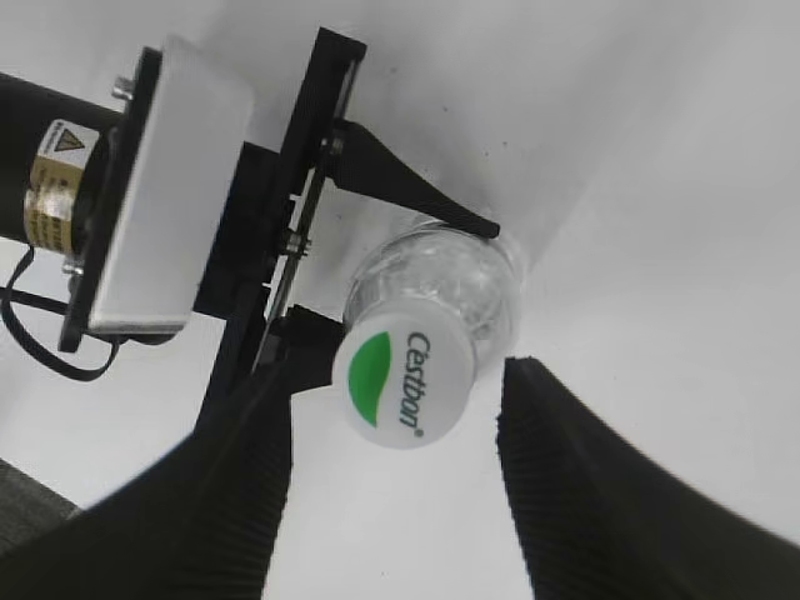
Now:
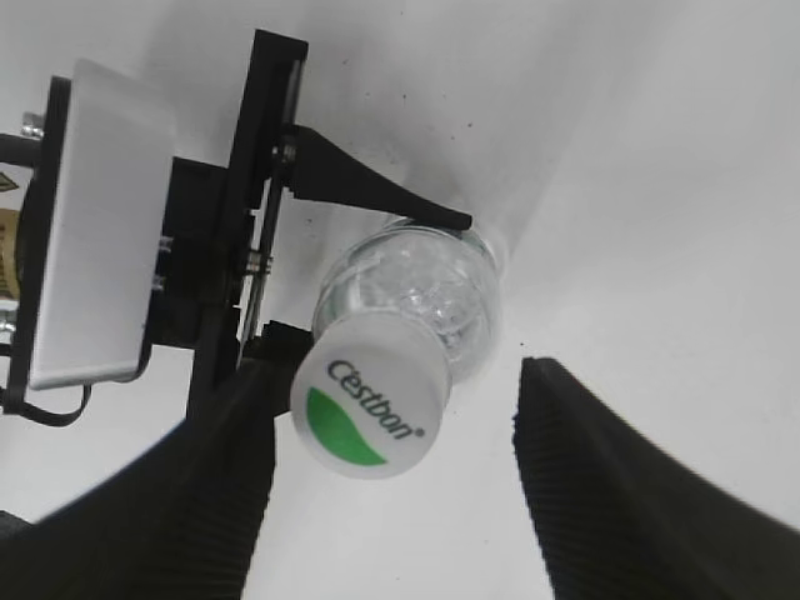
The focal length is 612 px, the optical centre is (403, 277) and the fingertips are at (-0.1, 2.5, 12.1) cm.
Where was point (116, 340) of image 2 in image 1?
[172, 295]
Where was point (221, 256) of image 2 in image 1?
[265, 233]
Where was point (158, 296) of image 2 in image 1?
[211, 261]
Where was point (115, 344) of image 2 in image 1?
[171, 298]
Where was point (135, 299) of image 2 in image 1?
[195, 258]
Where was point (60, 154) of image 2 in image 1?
[146, 118]
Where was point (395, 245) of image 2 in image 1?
[426, 243]
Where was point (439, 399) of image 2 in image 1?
[465, 387]
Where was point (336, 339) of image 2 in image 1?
[380, 316]
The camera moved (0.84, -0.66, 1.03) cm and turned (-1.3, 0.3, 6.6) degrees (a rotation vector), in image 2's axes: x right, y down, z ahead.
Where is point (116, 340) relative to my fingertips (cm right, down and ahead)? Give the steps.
Match in image 1: (172, 295)
Lens distortion: small
With the camera's turn undone = (172, 295) rotated by (1.3, -0.3, -6.6) degrees = (171, 308)
Disparity in x = 171 − 116 = 55 px
Pixels from centre = 171 − 403 = -232 px
Depth = (focal length × move right − pixels from centre × move ahead) / disparity = (612 × 0.84 − (-232) × 1.03) / 55 = (514.08 − (-238.96)) / 55 = 753.04 / 55 = 13.7 cm
Right of the camera = (x − centre x) × depth / focal length = (116 − 403) × 13.7 / 612 = -6.4 cm
Down from the camera = (y − centre y) × depth / focal length = (340 − 277) × 13.7 / 612 = 1.4 cm
Offset = (right, down, depth) − fingertips = (-6.4, 1.4, 13.7) − (-0.1, 2.5, 12.1) = (-6.3, -1.1, 1.6) cm
Between the fingers? no
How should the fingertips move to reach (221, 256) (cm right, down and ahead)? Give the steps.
Match in image 1: (265, 233)
Lens distortion: small
With the camera's turn undone = (265, 233) rotated by (1.3, -0.3, -6.6) degrees = (256, 235)
Disparity in x = 256 − 221 = 35 px
Pixels from centre = 256 − 403 = -147 px
Depth = (focal length × move right − pixels from centre × move ahead) / disparity = (612 × 0.84 − (-147) × 1.03) / 35 = (514.08 − (-151.41)) / 35 = 665.49 / 35 = 19.0 cm
Right of the camera = (x − centre x) × depth / focal length = (221 − 403) × 19.0 / 612 = -5.7 cm
Down from the camera = (y − centre y) × depth / focal length = (256 − 277) × 19.0 / 612 = -0.7 cm
Offset = (right, down, depth) − fingertips = (-5.7, -0.7, 19.0) − (-0.1, 2.5, 12.1) = (-5.6, -3.2, 6.9) cm
Between the fingers? no
